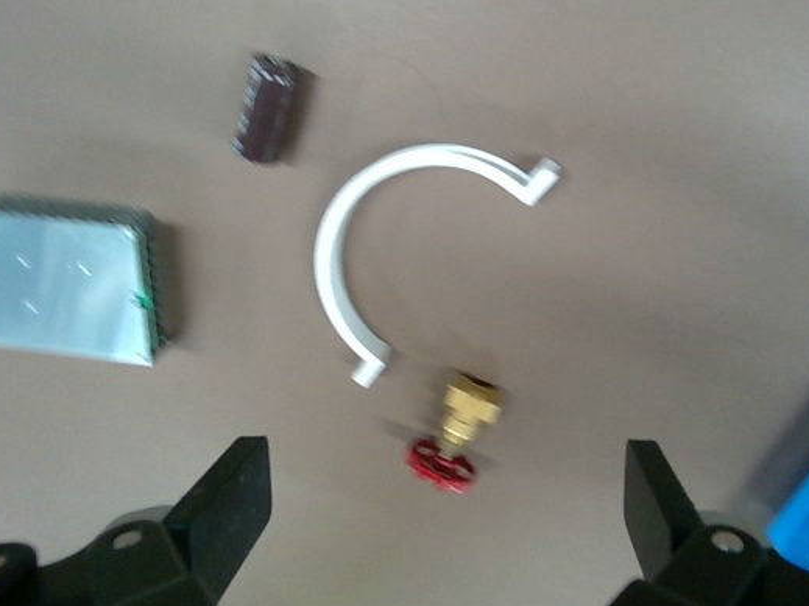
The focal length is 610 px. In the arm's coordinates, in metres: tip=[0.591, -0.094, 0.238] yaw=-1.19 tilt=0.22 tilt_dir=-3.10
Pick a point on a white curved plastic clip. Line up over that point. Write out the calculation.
White curved plastic clip: pixel (334, 248)
Where the gripper would land: (496, 230)
Gap right in the picture ≈ -0.105 m
Gap up in the picture ≈ -0.009 m
Picture right, in the arm's axes = (cos(yaw), sin(yaw)) = (cos(-1.19), sin(-1.19)) = (0.372, -0.928)
Picture up, in the arm's axes = (-sin(yaw), cos(yaw)) = (0.928, 0.372)
Move = gap right × picture right + gap up × picture up = -0.105 × (0.372, -0.928) + (-0.009) × (0.928, 0.372) = (-0.047, 0.094) m
New position = tip + move = (0.591, -0.094) + (-0.047, 0.094) = (0.544, 0.000) m
Length of the move = √((-0.047)² + 0.094²) = 0.105 m
Lined up before the move (within 0.02 m)? 0.105 ≥ 0.02, so no
